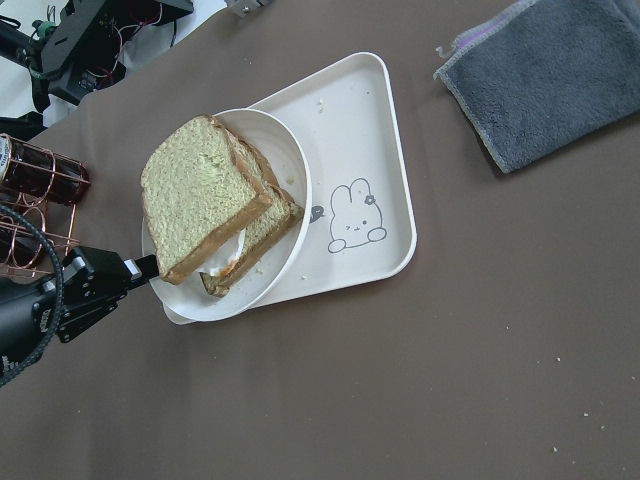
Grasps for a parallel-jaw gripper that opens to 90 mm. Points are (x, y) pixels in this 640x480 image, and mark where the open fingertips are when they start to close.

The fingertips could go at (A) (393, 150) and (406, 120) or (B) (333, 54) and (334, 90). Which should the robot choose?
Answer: B

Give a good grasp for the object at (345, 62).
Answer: [[388, 155], [416, 145]]

